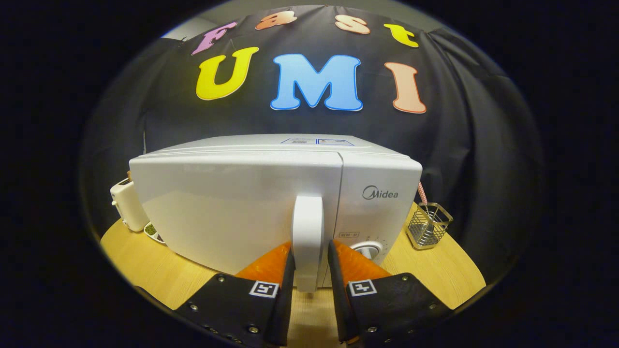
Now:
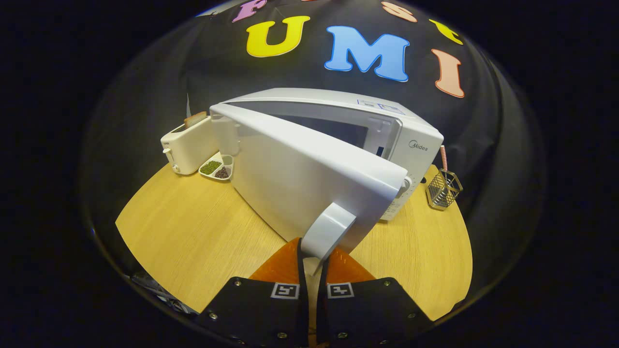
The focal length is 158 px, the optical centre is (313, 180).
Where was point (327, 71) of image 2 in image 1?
[273, 112]
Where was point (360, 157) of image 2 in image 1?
moved
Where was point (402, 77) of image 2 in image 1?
[356, 105]
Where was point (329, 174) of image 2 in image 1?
moved
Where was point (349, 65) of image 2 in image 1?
[296, 102]
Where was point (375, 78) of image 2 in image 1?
[326, 111]
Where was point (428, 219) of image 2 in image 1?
[418, 264]
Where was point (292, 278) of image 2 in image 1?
on the gripper
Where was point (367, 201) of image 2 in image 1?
moved
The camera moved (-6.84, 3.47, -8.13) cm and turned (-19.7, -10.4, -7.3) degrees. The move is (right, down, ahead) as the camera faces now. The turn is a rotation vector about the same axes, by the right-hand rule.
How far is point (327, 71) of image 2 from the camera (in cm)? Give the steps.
Match in image 1: (273, 112)
Lens distortion: too large to triangulate
Estimated depth ≈ 48.9 cm
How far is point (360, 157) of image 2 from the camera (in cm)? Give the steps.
Match in image 1: it moved, so can't triangulate
Estimated depth ≈ 10.2 cm
